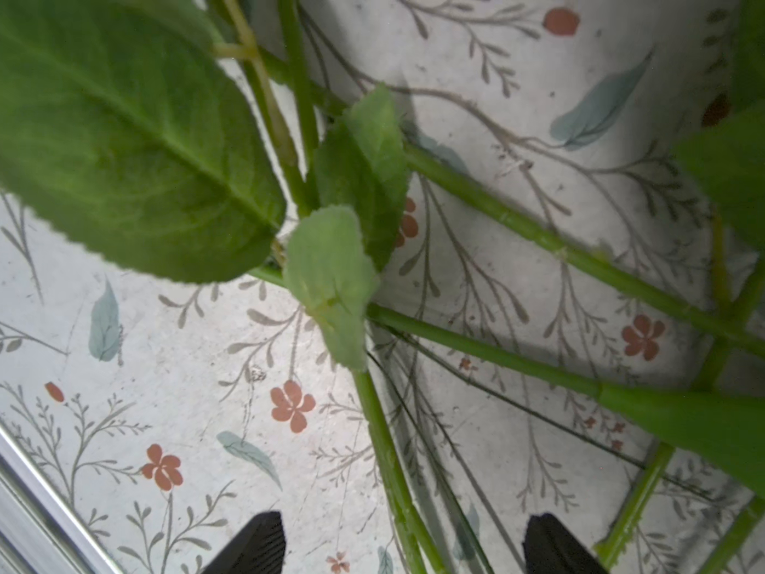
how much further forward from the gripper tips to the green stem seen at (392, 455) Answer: Still 37 millimeters.
